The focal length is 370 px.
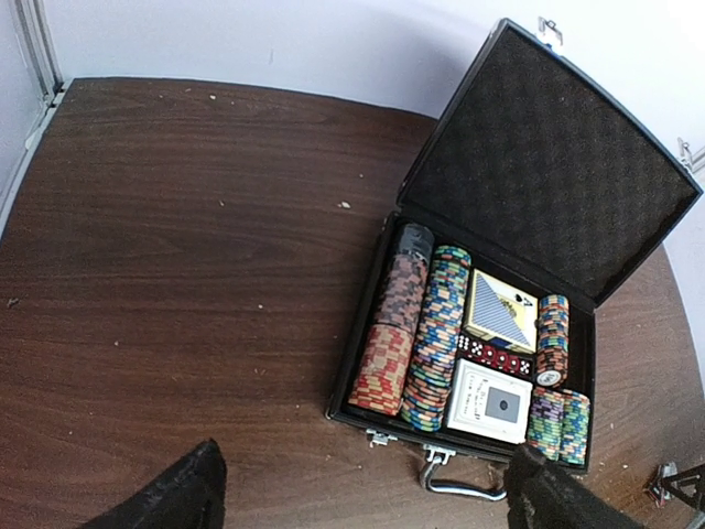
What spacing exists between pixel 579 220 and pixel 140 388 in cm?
44.9

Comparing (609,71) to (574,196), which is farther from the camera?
(609,71)

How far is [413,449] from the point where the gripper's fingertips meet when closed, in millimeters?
239

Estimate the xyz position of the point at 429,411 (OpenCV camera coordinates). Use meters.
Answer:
(0.054, 0.110, 0.283)

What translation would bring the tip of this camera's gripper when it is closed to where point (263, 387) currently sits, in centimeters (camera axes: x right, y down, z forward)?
(-8.1, 3.8, 19.4)

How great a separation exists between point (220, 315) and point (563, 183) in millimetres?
347

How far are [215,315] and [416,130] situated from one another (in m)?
0.35

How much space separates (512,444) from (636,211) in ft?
0.93

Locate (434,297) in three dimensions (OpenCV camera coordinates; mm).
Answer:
(66, 20, 332)

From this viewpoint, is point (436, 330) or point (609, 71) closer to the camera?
point (436, 330)

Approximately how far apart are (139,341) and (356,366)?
0.18 metres

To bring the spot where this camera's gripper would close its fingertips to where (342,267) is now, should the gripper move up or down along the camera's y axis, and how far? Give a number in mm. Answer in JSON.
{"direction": "up", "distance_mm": 61}

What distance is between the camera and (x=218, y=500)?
0.281 feet

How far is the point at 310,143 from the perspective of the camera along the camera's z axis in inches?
15.91

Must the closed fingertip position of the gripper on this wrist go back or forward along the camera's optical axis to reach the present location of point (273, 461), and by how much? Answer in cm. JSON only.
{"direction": "forward", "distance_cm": 17.1}

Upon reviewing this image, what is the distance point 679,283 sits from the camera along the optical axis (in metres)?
0.61

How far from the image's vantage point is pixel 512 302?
0.37 m

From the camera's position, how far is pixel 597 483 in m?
0.35

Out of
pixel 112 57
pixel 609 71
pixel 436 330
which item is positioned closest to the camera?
pixel 436 330

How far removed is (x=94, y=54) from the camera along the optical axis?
0.33m

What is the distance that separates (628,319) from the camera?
0.49 metres

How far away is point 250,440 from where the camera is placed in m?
0.27

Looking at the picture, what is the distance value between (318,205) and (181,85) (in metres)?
0.24

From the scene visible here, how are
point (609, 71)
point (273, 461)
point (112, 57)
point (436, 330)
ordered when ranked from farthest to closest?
point (609, 71) > point (112, 57) > point (436, 330) > point (273, 461)

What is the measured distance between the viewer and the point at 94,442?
219 millimetres

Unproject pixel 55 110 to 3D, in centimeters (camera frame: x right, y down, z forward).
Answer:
(-36.8, -19.8, 31.0)

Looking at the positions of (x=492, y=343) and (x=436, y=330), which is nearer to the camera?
(x=436, y=330)
